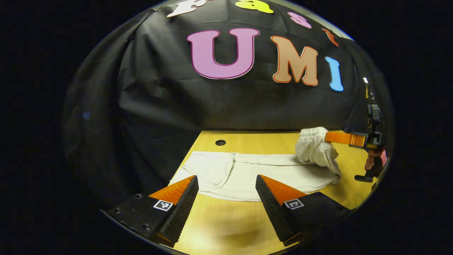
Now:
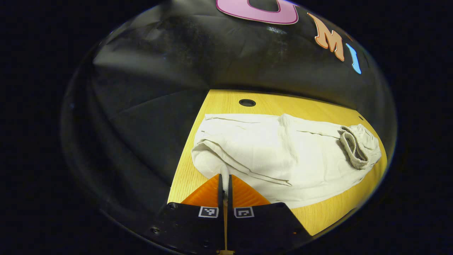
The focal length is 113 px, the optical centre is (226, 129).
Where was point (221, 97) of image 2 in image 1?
[205, 138]
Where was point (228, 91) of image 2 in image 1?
[213, 132]
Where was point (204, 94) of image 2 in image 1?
[197, 135]
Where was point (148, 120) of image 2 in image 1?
[161, 148]
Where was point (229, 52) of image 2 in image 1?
[209, 107]
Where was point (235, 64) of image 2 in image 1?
[214, 115]
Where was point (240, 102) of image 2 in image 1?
[216, 142]
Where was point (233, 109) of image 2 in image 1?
[209, 148]
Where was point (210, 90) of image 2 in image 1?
[201, 132]
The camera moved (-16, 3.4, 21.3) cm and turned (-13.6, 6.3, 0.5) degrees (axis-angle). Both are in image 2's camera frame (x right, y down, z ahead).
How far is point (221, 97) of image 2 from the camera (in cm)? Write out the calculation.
In image 1: (205, 138)
Lens distortion: too large to triangulate
Depth ≈ 38.8 cm
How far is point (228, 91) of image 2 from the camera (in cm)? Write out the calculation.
In image 1: (213, 132)
Lens distortion: too large to triangulate
Depth ≈ 43.9 cm
